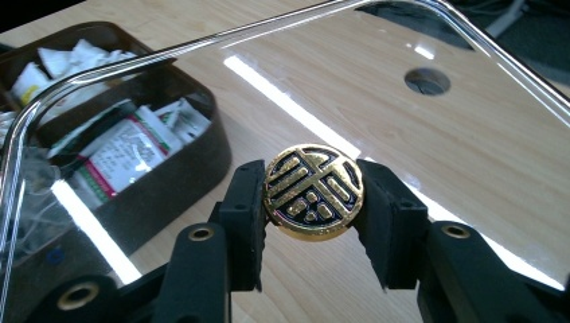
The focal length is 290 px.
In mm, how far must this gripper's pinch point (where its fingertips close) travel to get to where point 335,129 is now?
190

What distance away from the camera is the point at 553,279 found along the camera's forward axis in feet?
0.658

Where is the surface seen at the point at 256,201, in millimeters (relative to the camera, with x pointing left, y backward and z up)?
(8, -78, -11)

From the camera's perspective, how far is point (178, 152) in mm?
206

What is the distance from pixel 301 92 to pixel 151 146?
176 mm

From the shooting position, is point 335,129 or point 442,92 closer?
point 335,129

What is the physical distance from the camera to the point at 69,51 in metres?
0.328

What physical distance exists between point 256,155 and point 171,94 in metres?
0.117

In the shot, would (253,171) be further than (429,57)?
No

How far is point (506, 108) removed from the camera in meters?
0.298

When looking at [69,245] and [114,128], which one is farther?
[114,128]

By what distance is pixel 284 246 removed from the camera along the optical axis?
226 millimetres

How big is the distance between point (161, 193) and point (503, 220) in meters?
0.264

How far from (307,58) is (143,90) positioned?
0.196 metres

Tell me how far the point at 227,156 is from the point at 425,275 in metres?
0.213

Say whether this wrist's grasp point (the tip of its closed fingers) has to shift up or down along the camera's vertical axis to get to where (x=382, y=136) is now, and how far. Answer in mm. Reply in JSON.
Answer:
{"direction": "up", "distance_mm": 31}

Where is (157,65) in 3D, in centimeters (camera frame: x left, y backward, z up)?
(12.6, -29.1, 9.6)

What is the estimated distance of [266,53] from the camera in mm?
381

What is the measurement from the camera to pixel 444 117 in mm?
295

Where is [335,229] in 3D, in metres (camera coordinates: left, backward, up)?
(-0.015, -0.084, -0.020)

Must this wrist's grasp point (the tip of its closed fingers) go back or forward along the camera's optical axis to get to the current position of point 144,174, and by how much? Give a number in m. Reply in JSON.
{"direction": "forward", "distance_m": 0.083}

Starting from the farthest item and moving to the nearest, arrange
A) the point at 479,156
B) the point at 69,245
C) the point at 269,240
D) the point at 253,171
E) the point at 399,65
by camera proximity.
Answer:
the point at 399,65
the point at 479,156
the point at 269,240
the point at 69,245
the point at 253,171

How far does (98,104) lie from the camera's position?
0.269 metres

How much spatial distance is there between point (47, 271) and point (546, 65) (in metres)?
1.793

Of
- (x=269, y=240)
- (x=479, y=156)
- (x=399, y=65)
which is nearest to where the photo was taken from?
(x=269, y=240)

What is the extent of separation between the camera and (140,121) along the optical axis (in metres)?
0.237

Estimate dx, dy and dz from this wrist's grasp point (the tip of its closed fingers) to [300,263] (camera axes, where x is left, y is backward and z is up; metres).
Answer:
(-0.003, -0.105, -0.069)
